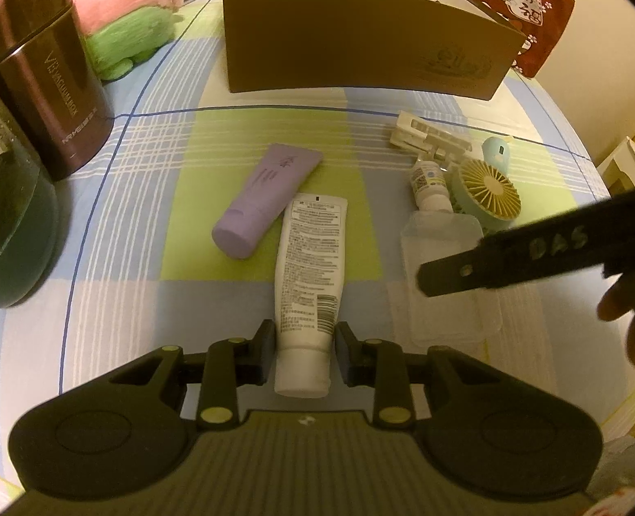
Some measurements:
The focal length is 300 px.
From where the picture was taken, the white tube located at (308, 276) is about seventeen centimetres away.
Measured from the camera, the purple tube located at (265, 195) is nineteen centimetres away.
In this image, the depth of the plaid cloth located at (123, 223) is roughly nineteen centimetres.
